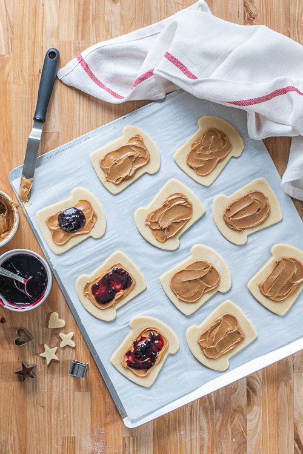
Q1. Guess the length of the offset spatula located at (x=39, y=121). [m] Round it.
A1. roughly 0.20 meters

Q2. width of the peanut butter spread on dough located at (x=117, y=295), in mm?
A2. roughly 44 millimeters

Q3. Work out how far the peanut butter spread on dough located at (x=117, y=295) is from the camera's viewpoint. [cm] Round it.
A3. roughly 54 centimeters

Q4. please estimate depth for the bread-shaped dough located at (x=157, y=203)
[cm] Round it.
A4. roughly 55 centimeters

